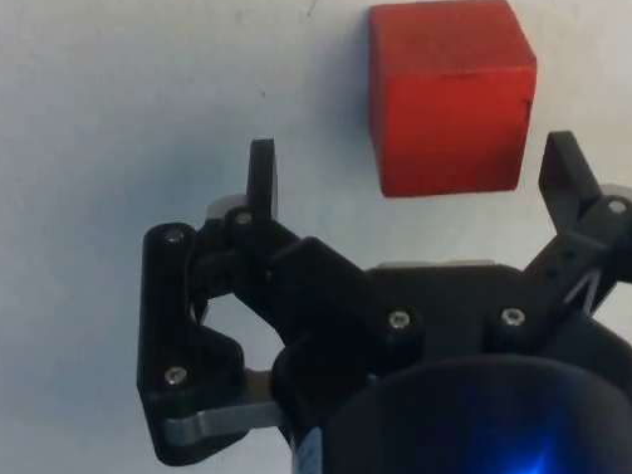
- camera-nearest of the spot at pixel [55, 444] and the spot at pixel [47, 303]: The spot at pixel [47, 303].
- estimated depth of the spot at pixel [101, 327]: 38 cm.
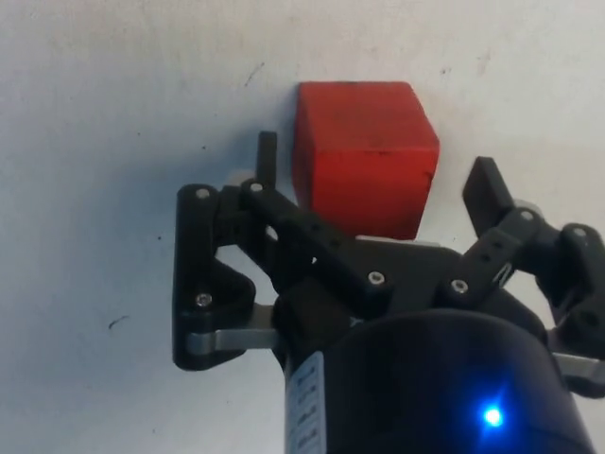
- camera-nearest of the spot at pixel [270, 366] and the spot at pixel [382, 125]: The spot at pixel [382, 125].
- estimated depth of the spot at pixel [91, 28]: 22 cm.
